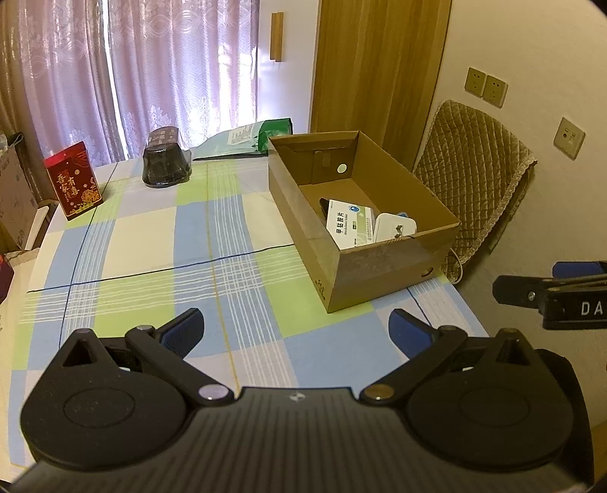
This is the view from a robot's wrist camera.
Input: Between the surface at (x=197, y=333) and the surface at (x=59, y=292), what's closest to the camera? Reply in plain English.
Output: Weighing the surface at (x=197, y=333) against the surface at (x=59, y=292) for camera distance, the nearer is the surface at (x=197, y=333).
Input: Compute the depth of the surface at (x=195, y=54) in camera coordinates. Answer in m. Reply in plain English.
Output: From the viewpoint of this photo, the surface at (x=195, y=54) is 1.193 m away.
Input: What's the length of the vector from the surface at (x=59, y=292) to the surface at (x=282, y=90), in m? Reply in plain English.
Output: The distance from the surface at (x=59, y=292) to the surface at (x=282, y=90) is 1.069 m.
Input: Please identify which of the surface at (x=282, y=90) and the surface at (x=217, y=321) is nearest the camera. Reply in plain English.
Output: Comparing the surface at (x=282, y=90) and the surface at (x=217, y=321), the smaller distance from the camera belongs to the surface at (x=217, y=321).
